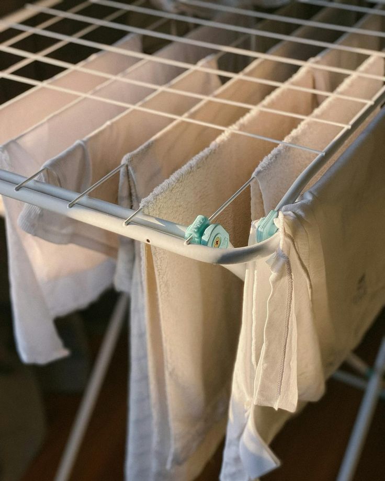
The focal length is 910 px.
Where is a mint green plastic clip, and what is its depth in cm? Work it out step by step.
Location: (207, 233)
Edges: (188, 227), (228, 241)
Apparent size = √((228 − 188)² + (241 − 227)²) = 42 px
Real size ≈ 4.8 cm
Distance from the camera = focal length × real size / apparent size = 910 × 4.8 / 42 = 104.0 cm
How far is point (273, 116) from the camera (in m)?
1.28
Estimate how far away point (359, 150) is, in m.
1.12
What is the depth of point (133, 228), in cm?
103.1
